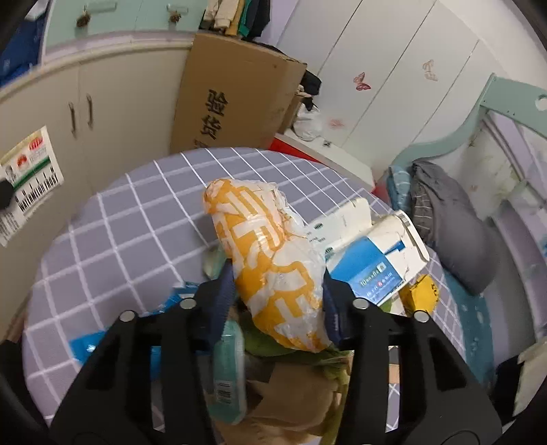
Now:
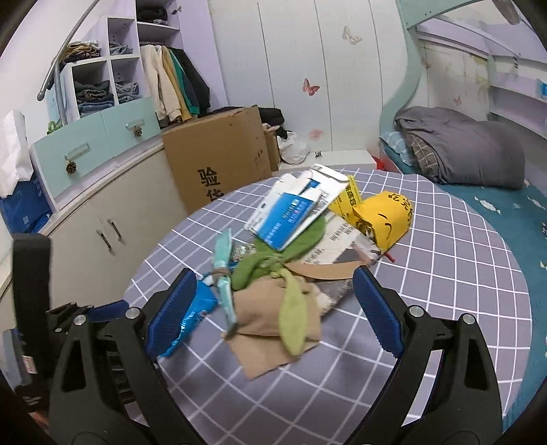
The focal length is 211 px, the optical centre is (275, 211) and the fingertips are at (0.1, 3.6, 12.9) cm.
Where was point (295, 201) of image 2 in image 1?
[381, 264]
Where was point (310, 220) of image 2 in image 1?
[387, 300]
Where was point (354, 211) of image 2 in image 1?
[409, 294]
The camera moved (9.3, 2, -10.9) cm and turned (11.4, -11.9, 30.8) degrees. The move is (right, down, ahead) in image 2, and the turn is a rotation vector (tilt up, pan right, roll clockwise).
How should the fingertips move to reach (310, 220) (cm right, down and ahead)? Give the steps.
Match in image 1: (387, 300)
Lens distortion: too large to triangulate
Depth by eye ≈ 20.2 cm
Right of the camera = (x − centre x) × depth ÷ focal length = (310 − 275) × 20.2 ÷ 211 = 3.4 cm
Down from the camera = (y − centre y) × depth ÷ focal length = (220 − 211) × 20.2 ÷ 211 = 0.9 cm
From the fingertips = (right, down, depth) − fingertips = (3.4, 0.9, 20.2) − (0.1, 3.6, 12.9) = (3.3, -2.7, 7.3) cm
If I closed now, would that point be between the fingertips? no
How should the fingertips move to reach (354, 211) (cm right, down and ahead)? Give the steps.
Match in image 1: (409, 294)
Lens distortion: too large to triangulate
Depth by eye ≈ 21.9 cm
Right of the camera ≈ 8.5 cm
Down from the camera ≈ 0.1 cm
From the fingertips = (right, down, depth) − fingertips = (8.5, 0.1, 21.9) − (0.1, 3.6, 12.9) = (8.4, -3.5, 9.0) cm
If I closed now, would that point be between the fingertips? no
